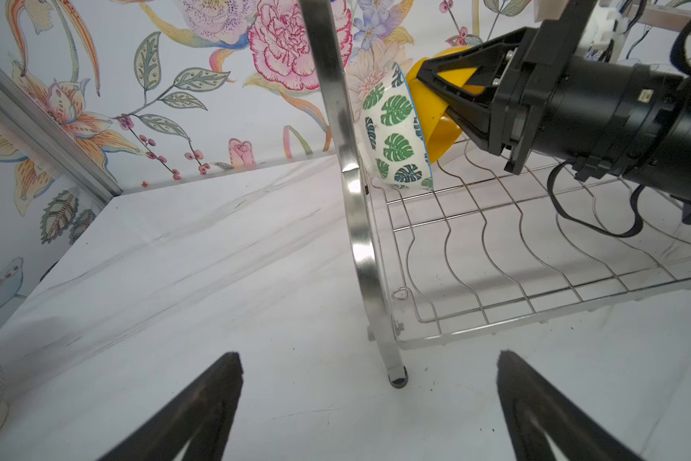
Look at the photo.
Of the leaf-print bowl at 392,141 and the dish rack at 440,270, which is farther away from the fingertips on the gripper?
the dish rack
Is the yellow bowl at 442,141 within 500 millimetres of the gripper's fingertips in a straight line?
yes
